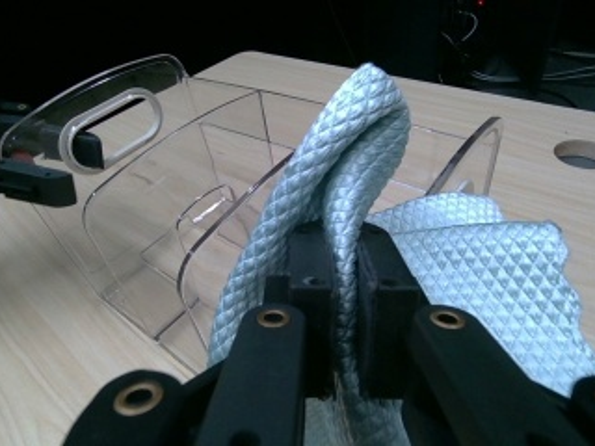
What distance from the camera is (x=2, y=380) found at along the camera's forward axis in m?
0.280

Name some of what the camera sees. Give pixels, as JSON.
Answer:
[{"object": "pale blue cloth", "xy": [383, 214]}]

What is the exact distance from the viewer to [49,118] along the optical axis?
25.8 centimetres

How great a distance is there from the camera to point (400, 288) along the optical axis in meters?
0.072

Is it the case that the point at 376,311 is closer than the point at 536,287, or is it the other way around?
the point at 376,311

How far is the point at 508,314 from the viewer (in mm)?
100

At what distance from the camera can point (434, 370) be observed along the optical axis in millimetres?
59

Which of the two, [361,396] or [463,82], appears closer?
[361,396]

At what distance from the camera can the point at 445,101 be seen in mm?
487

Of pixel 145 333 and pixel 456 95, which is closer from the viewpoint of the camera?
pixel 145 333

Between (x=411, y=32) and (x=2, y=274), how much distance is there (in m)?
1.628

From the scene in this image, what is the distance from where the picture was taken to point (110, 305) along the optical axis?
316mm

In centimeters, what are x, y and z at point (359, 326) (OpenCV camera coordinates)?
(1.3, 2.1, 8.3)

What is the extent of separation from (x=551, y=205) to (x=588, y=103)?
5.578 feet

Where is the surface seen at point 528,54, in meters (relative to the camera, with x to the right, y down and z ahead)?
(0.908, -0.661, 1.580)

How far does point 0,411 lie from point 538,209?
421mm

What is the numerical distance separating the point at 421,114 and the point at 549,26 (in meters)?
1.307

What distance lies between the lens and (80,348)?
0.955ft
